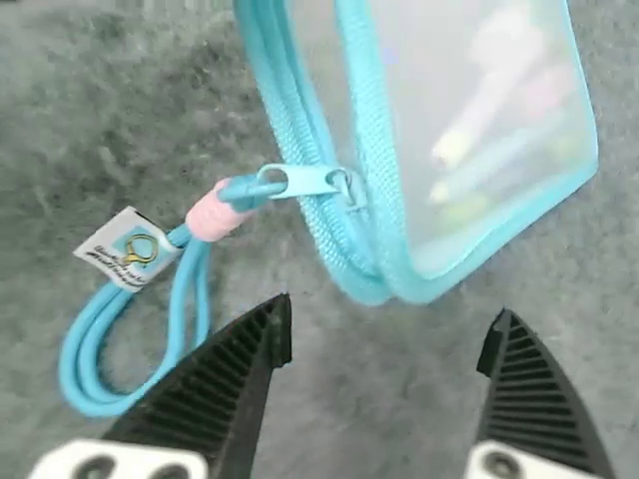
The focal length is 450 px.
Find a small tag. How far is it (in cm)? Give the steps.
Location: (130, 248)
Edge pixels: (102, 226), (152, 278)
Size in the image = √((152 - 102)² + (278 - 226)²) = 72 px
True size ≈ 2.7 cm
Depth = focal length × true size / size in the image = 450 × 2.7 / 72 = 16.9 cm
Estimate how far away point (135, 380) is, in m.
0.182
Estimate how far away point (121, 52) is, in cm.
19.1
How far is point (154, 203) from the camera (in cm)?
19.0
